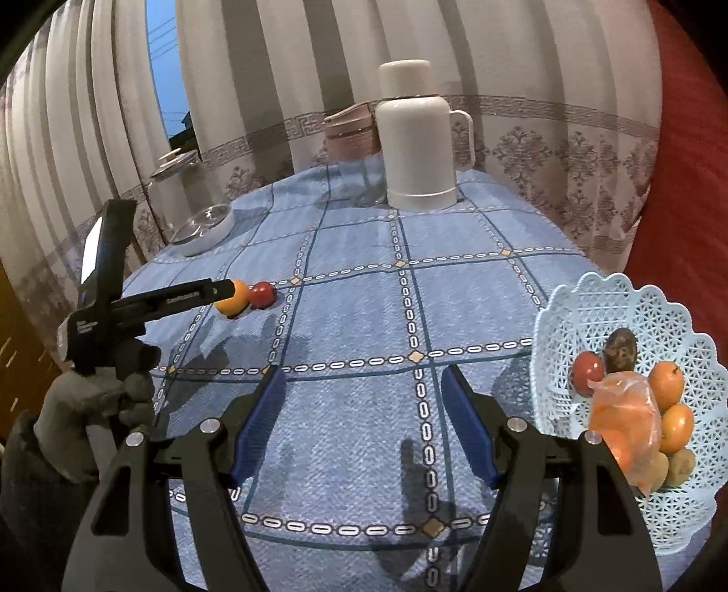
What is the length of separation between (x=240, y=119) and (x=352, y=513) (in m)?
0.743

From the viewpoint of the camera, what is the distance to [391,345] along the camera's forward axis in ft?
0.747

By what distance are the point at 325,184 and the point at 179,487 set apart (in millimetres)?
561

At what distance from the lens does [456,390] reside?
0.097 metres

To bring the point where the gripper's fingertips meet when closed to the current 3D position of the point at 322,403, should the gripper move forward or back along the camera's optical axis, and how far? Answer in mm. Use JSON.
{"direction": "forward", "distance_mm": 68}

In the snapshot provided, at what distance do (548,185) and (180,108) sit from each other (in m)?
1.042

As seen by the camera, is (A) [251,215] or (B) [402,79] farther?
(A) [251,215]

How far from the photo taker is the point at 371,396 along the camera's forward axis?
7.66 inches

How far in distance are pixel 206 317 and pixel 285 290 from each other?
4.29 inches

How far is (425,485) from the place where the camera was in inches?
5.36

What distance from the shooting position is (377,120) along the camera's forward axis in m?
0.368

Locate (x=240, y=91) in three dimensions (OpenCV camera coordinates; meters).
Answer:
(-0.285, -0.490, 0.485)

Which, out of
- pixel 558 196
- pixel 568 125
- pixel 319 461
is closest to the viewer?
pixel 319 461

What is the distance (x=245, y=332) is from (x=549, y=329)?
0.896 feet

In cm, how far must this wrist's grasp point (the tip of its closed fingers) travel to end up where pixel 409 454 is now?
7.3

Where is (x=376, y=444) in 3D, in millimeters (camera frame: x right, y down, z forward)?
(10, 95, 165)

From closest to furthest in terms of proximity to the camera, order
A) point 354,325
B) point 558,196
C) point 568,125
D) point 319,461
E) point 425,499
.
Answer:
point 425,499
point 319,461
point 354,325
point 568,125
point 558,196

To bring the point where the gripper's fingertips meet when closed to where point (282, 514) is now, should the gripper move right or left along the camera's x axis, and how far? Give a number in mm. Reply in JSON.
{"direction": "left", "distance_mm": 49}

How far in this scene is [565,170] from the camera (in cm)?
53.5

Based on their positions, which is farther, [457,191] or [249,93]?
[249,93]

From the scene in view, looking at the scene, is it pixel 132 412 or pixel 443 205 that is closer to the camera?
pixel 132 412

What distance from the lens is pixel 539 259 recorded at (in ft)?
0.892

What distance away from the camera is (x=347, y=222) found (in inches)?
16.45

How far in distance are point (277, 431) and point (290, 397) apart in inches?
1.23

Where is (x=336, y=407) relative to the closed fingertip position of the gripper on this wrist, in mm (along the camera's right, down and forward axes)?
(-18, 43, 63)

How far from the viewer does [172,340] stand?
0.286 metres

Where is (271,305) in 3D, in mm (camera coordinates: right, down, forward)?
(-100, 8, 302)
